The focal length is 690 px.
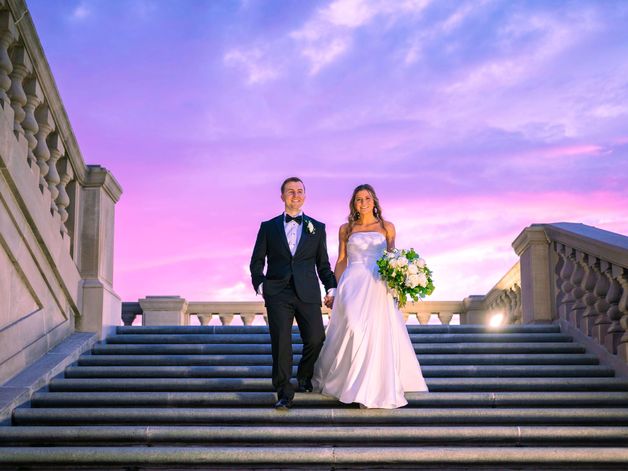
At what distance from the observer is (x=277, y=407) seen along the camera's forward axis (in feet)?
20.4

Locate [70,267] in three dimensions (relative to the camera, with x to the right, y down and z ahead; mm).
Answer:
(-2919, 386, 8308)

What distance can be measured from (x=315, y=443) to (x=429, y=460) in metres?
0.98

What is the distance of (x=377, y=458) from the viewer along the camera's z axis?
555cm

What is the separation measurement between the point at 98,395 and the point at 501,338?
15.2 ft

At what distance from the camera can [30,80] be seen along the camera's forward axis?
7.66 metres

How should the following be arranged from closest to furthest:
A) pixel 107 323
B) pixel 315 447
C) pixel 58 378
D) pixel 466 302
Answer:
pixel 315 447, pixel 58 378, pixel 107 323, pixel 466 302

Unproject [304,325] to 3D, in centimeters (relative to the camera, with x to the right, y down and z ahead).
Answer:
(-9, 85, 651)

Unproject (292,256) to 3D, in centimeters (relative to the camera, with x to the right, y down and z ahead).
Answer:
(-20, 20, 654)

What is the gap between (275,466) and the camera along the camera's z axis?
5.59m

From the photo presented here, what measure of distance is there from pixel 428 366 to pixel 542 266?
2.77 metres

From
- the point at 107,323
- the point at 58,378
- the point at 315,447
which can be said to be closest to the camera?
the point at 315,447

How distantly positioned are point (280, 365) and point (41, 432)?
215 cm

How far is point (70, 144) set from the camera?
8503 mm

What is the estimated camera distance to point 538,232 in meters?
9.25

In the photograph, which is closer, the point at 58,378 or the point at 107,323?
the point at 58,378

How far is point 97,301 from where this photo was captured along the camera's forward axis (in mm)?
8604

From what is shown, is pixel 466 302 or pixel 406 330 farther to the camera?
pixel 466 302

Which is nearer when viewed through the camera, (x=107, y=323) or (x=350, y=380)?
(x=350, y=380)

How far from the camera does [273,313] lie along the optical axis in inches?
252

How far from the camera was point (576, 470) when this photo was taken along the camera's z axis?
18.2 feet

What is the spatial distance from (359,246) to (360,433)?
2003 millimetres

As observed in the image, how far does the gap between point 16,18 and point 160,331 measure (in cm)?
404
